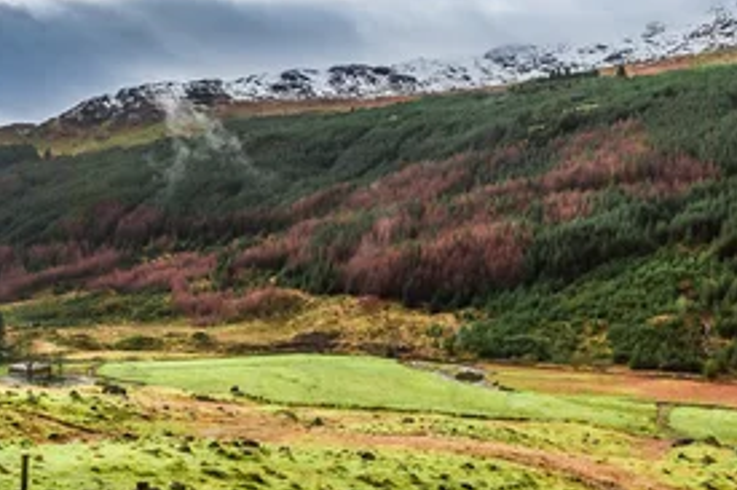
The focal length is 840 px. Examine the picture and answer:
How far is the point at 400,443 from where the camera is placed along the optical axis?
48.4m

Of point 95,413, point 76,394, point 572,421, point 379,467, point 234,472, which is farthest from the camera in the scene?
point 572,421

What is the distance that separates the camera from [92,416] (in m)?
47.2

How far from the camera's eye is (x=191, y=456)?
104ft

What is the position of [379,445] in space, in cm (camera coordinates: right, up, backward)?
(34, -1088, -4595)

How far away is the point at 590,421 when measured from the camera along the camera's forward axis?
78100 millimetres

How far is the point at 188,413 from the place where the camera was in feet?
183

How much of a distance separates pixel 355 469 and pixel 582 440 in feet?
105

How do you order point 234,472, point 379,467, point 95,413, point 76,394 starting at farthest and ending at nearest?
1. point 76,394
2. point 95,413
3. point 379,467
4. point 234,472

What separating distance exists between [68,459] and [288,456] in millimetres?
10502

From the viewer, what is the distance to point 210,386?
258 ft

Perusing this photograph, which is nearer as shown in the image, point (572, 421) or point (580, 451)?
point (580, 451)

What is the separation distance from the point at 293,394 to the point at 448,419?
1578 cm

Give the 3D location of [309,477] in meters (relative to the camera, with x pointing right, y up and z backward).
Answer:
(-2.29, -8.59, -30.91)

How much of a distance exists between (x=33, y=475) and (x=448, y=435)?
3554 cm

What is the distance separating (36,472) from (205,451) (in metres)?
9.80

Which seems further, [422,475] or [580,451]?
[580,451]

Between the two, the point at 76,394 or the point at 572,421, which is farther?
the point at 572,421

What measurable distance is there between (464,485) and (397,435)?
20278 mm

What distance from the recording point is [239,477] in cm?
2886

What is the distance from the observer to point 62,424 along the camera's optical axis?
139ft

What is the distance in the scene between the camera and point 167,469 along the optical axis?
1106 inches

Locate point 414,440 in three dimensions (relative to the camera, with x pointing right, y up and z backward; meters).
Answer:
(2.41, -11.62, -50.73)
